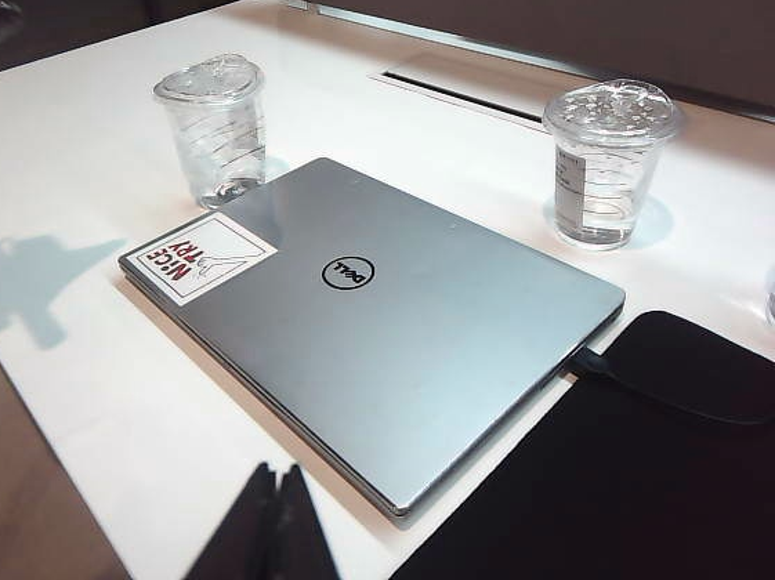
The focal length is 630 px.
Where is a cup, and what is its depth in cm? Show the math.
Location: (213, 126)
Opposite edges: (200, 63), (248, 189)
Size in the image = √((248 − 200)² + (189 − 63)²) = 135 px
Real size ≈ 12.3 cm
Depth = focal length × real size / size in the image = 630 × 12.3 / 135 = 57.4 cm
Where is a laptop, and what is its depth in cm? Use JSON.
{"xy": [376, 318], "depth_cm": 43.2}
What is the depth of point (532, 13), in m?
0.80
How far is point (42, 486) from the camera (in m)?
1.11
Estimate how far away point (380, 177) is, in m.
0.63
